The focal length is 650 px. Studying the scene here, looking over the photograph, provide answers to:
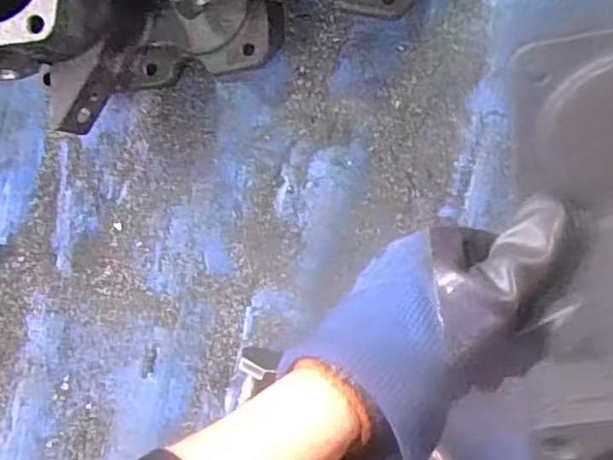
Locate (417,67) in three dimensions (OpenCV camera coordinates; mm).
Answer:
(79, -115, 462)

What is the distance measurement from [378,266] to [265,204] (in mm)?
178

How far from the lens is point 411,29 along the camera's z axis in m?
0.460

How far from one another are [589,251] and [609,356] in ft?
0.213

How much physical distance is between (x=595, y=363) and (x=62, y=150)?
16.51 inches

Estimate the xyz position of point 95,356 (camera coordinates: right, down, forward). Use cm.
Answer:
(-16.6, 9.9, 52.0)

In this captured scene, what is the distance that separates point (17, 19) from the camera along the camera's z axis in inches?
14.91

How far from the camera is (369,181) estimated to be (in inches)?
18.51

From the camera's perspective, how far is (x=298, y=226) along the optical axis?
1.584 feet

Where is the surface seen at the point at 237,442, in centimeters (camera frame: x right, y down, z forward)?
(-2.7, 8.5, 26.6)

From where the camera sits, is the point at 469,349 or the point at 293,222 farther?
the point at 293,222

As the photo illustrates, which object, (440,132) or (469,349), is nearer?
(469,349)

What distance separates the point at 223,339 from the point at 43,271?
15.7cm

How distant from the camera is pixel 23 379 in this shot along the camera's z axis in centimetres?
53.5

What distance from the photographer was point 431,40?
18.09 inches

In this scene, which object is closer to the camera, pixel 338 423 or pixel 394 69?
pixel 338 423

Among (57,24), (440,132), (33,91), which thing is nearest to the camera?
(57,24)

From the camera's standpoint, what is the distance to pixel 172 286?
1.652 ft

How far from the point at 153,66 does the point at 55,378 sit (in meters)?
0.258

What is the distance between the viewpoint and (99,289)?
1.691 feet

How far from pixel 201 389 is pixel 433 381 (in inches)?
10.65

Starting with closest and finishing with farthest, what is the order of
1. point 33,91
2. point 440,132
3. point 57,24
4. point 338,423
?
point 338,423 → point 57,24 → point 440,132 → point 33,91

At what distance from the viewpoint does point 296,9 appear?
47.4 centimetres
